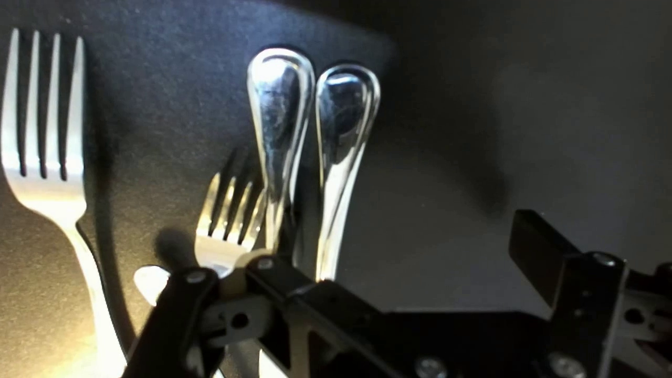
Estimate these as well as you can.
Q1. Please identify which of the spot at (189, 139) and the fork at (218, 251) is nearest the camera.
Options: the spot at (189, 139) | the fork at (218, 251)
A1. the spot at (189, 139)

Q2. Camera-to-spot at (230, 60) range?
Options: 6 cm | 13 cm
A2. 13 cm

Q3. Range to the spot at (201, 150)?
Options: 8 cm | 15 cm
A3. 15 cm

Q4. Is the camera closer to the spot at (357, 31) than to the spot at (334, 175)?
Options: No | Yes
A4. Yes

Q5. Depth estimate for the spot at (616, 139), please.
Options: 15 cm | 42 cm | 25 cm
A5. 15 cm

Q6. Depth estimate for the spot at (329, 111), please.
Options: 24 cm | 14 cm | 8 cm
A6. 14 cm

